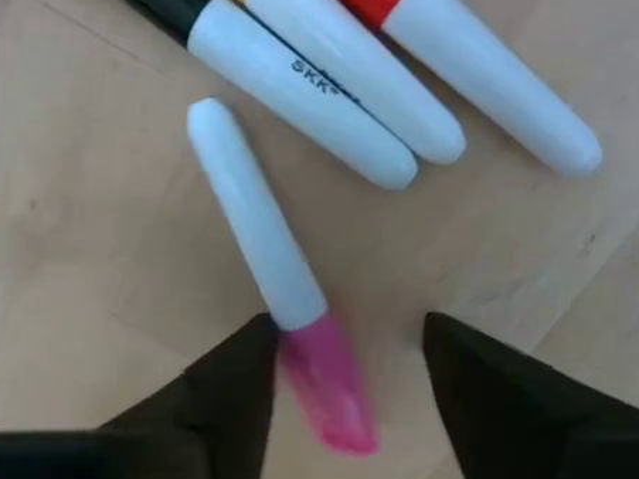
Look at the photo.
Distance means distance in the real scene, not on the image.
range point [269, 245] to point [367, 241]	2.2 cm.
range point [624, 129] to point [465, 92]	3.5 cm.
range point [156, 30] to point [78, 291]	6.1 cm.
depth reading for point [465, 92]	9.0 cm.
estimated depth of point [615, 233]	10.1 cm.
point [78, 291] z-depth	10.6 cm.
